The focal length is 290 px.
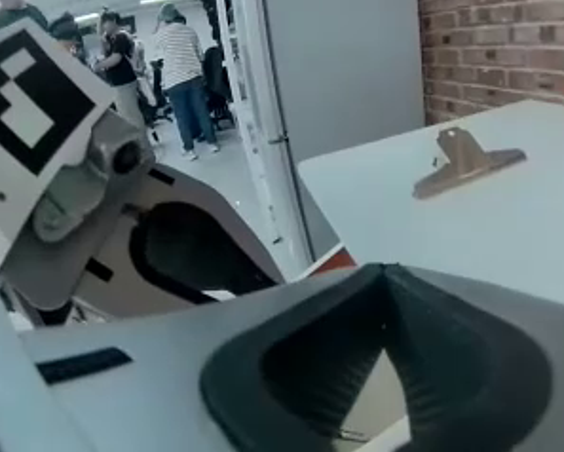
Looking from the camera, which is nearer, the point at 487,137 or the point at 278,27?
the point at 487,137

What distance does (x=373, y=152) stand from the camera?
0.434m

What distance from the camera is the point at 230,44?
1.073 metres

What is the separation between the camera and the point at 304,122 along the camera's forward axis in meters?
0.781

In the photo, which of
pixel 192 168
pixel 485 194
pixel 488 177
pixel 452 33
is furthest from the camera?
pixel 192 168

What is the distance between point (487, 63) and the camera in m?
0.554

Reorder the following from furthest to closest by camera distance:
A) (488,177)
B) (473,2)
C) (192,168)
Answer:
(192,168) → (473,2) → (488,177)

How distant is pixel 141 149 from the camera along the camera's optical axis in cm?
15.0

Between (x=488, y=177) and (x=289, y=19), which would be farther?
(x=289, y=19)

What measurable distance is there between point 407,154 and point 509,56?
48.4 cm

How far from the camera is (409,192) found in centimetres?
30.9

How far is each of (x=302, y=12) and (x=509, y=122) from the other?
58.9 cm

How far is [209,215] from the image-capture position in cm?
18.0

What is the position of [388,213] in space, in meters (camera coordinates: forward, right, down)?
(0.289, 0.108, -0.009)

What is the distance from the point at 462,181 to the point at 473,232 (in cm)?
9.3

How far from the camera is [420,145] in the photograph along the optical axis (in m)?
0.412

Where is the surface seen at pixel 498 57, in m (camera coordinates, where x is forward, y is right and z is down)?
(0.508, 0.552, -0.414)

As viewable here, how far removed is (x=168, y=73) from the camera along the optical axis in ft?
8.757

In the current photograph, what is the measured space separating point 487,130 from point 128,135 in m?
0.511

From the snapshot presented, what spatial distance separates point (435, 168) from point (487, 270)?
0.195 metres

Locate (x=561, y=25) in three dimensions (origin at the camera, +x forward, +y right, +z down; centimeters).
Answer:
(30.3, 57.1, -38.7)

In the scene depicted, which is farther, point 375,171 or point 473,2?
point 473,2

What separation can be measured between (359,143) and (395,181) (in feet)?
1.824
